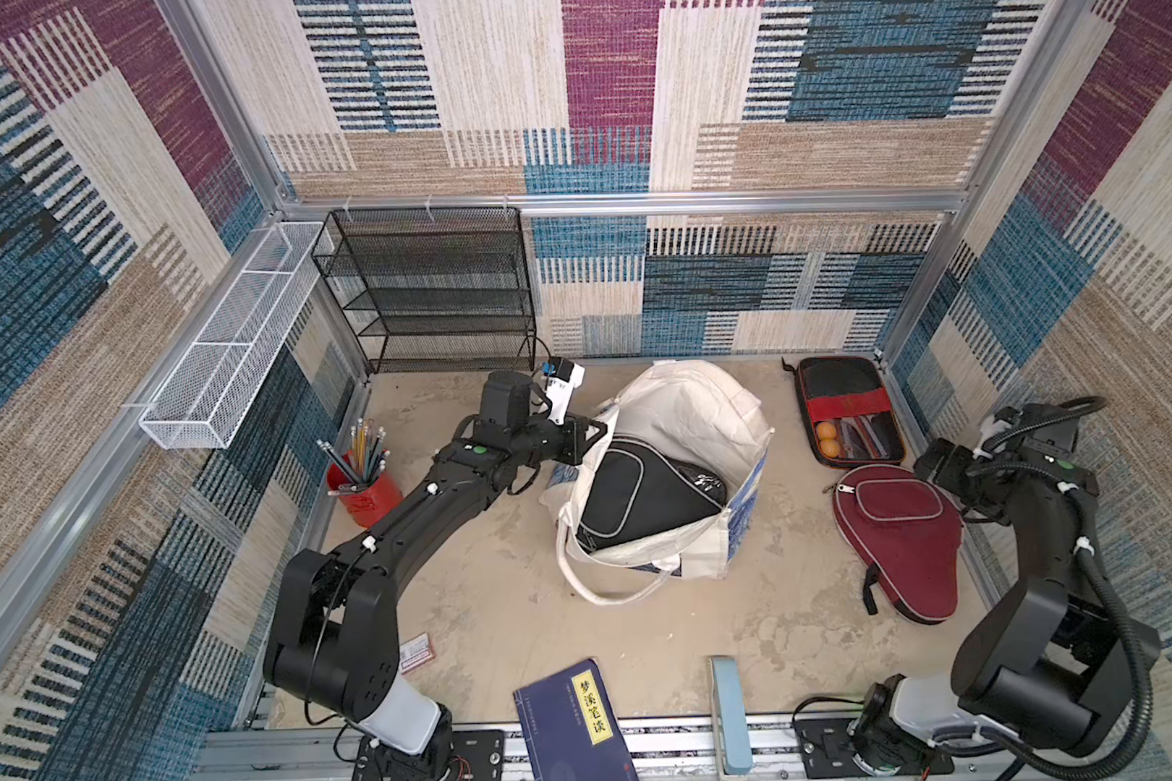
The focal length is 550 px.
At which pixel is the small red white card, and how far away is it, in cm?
(423, 652), 83.5 cm
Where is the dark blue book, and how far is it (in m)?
(581, 760), 0.741 m
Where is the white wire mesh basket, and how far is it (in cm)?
(209, 397), 72.0 cm
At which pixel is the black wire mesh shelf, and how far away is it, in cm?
(414, 291), 111.3 cm
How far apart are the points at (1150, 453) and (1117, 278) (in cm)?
22.3
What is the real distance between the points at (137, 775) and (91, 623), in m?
0.211
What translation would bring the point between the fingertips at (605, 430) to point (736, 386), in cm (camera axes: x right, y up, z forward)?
20.4, 6.8, 0.7
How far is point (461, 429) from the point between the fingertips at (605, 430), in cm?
23.9
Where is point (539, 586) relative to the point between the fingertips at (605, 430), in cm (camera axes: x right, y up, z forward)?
-11.0, -26.2, 6.6
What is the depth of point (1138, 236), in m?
0.670
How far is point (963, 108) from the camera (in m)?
0.861
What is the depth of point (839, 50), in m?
0.789
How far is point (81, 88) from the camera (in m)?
0.601
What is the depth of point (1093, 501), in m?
0.543
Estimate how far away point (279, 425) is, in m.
0.960
